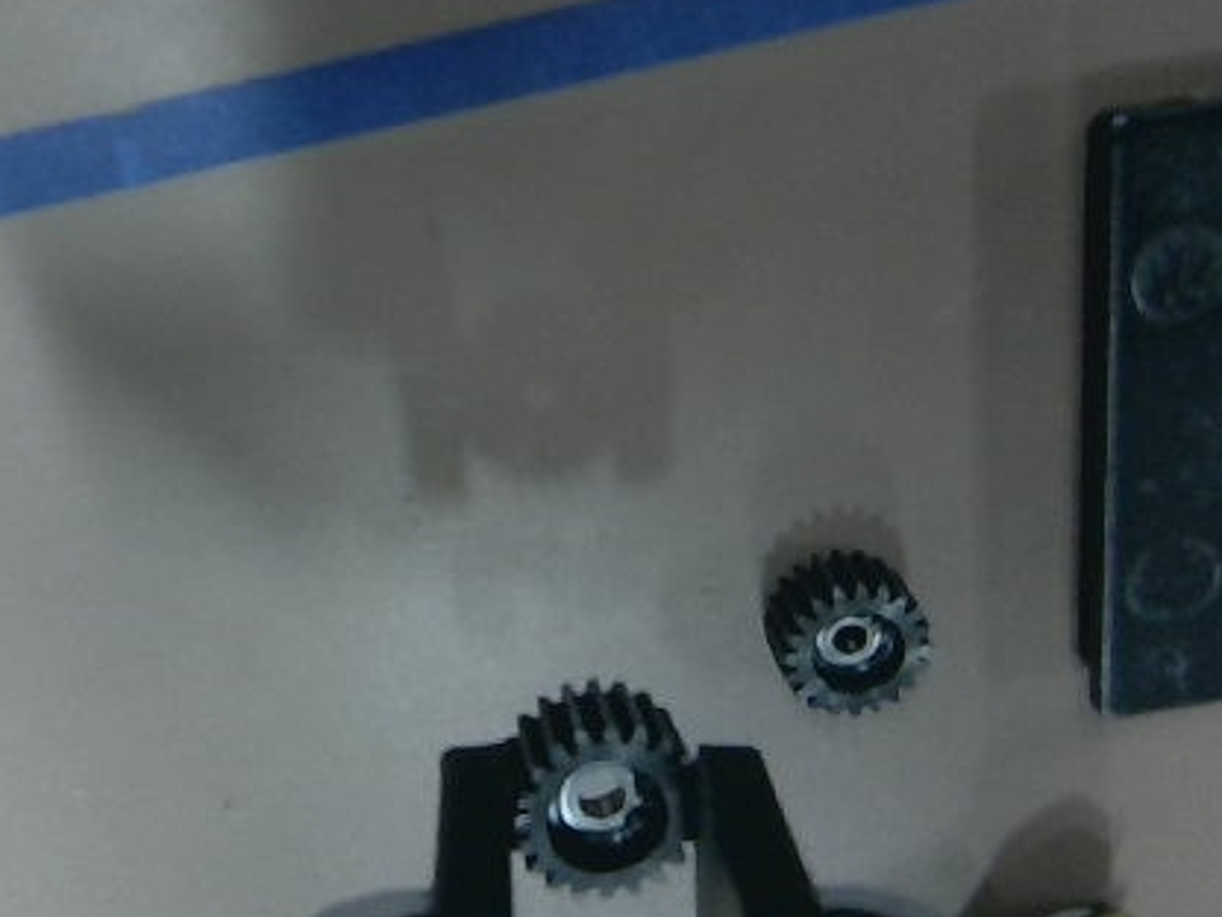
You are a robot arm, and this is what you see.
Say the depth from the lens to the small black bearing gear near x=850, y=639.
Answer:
19.6 centimeters.
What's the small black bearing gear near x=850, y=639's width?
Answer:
2.1 centimeters.
